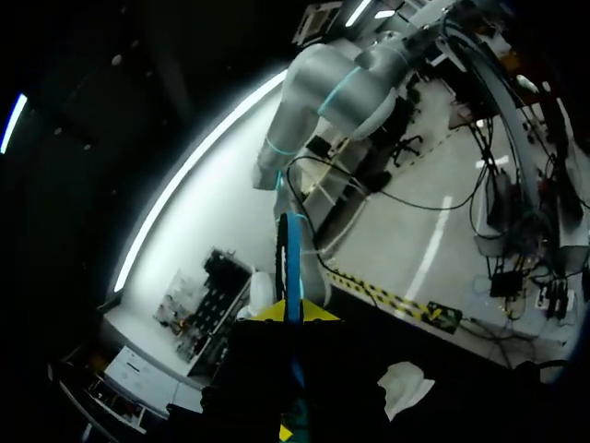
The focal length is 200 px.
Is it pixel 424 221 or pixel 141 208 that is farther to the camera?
pixel 141 208

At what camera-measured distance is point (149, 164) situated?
234.0cm

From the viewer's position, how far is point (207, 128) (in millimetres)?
2432

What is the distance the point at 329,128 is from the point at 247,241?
2565 millimetres

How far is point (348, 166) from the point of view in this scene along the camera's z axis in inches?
137.72

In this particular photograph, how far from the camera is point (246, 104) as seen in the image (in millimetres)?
2664

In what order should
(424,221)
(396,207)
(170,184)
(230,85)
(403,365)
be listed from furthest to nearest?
(230,85) > (170,184) > (396,207) > (424,221) > (403,365)

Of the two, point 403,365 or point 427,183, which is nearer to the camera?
point 403,365

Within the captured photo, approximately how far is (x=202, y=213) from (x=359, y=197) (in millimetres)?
2544

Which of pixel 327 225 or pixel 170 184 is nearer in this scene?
pixel 170 184

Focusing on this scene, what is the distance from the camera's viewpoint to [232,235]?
2.932 meters

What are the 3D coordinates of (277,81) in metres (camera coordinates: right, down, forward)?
(-0.340, -2.649, 2.838)

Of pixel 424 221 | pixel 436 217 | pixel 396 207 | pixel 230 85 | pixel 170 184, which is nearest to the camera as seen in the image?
pixel 436 217

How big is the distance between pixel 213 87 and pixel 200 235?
2.584 m

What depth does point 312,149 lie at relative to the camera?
3008 mm

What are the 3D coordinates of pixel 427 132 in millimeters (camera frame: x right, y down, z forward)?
(2021, -1443, 2228)

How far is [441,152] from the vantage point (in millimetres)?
1742

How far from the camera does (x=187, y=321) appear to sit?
2.688m

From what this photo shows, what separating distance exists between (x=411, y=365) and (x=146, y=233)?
3210 millimetres

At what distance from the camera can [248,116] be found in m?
3.049

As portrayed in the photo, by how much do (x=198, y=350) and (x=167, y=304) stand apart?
3.130 ft

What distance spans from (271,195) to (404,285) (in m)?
2.372

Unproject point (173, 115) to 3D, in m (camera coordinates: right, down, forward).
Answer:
(-1.739, -1.580, 2.046)
